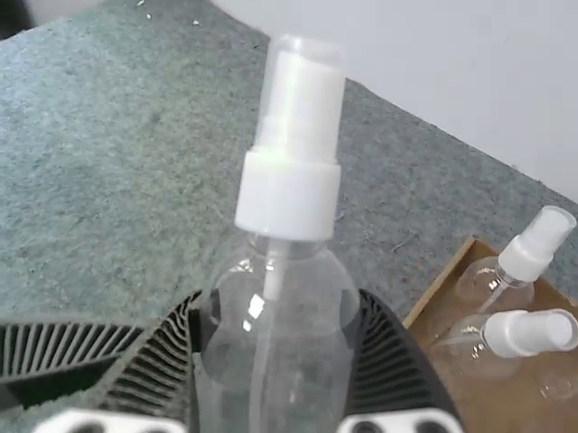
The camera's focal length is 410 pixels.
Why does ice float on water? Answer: Ice is less dense than liquid water, so it floats.
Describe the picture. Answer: A gripper with ribbed black fingers holds a clear bottle with a white top above a mottled grey-green surface, with similar bottles in a brown box at the right.
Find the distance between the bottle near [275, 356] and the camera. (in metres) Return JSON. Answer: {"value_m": 0.105}
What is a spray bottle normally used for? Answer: Spraying liquid as a mist
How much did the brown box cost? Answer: Can't tell from the photo
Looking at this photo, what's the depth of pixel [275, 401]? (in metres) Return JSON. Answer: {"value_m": 0.110}
